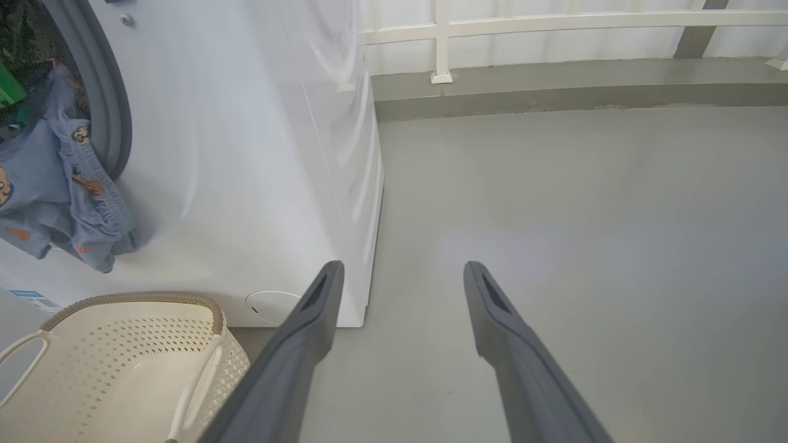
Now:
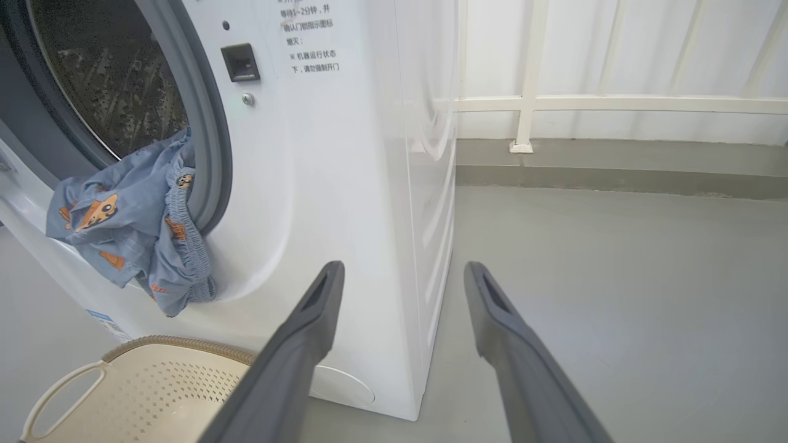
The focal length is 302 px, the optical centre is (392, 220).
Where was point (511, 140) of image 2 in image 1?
[432, 72]
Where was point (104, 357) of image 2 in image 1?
[43, 326]
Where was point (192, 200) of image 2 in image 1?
[94, 142]
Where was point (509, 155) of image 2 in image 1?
[430, 87]
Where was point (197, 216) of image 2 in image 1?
[104, 159]
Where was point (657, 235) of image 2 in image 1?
[561, 146]
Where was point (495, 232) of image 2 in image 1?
[424, 161]
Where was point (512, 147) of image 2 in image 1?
[433, 79]
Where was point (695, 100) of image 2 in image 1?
[592, 18]
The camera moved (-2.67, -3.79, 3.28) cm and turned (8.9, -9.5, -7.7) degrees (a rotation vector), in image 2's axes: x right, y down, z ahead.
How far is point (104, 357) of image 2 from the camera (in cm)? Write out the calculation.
In image 1: (43, 326)
Lens distortion: too large to triangulate
Depth ≈ 36.2 cm
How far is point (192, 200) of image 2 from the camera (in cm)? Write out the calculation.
In image 1: (94, 142)
Lens distortion: too large to triangulate
Depth ≈ 26.0 cm
